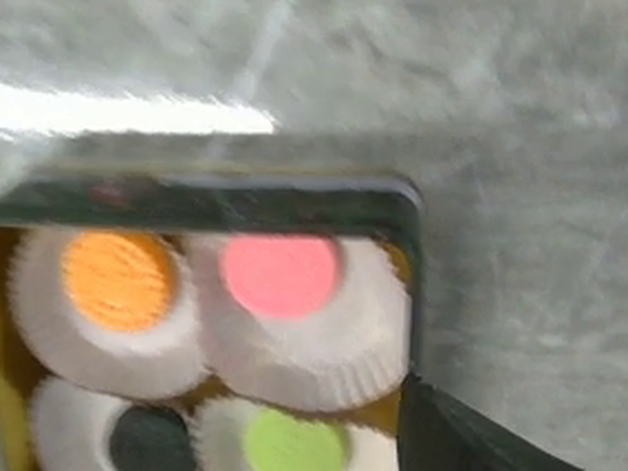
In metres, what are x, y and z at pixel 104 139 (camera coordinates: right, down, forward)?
(-0.084, -0.038, 0.340)

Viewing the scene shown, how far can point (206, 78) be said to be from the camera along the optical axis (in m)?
0.324

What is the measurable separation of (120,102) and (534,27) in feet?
0.494

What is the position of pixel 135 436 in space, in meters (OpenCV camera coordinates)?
(-0.080, 0.091, 0.379)

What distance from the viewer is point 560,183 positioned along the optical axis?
0.322 metres

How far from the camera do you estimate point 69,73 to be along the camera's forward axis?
0.332 metres

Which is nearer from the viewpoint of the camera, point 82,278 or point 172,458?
point 82,278

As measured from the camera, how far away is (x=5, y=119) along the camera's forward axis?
34.3 cm

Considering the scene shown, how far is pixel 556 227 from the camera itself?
329 millimetres

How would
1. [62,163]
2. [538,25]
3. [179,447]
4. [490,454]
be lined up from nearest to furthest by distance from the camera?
[490,454]
[538,25]
[62,163]
[179,447]

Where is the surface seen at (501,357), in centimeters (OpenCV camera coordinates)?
(7.3, 4.9, 35.4)

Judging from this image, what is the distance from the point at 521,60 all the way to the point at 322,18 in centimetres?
6.8

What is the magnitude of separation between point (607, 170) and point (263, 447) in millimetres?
176

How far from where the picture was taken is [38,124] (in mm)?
342

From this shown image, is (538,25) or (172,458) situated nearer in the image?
(538,25)

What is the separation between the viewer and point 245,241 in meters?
0.328

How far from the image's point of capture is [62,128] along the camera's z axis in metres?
0.342

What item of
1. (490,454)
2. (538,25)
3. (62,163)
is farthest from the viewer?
(62,163)

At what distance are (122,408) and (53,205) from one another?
0.120m

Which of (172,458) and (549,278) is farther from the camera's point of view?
(172,458)

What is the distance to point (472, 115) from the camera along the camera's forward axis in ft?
1.037

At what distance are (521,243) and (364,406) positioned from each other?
0.088 meters

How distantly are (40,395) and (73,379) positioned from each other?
20 millimetres
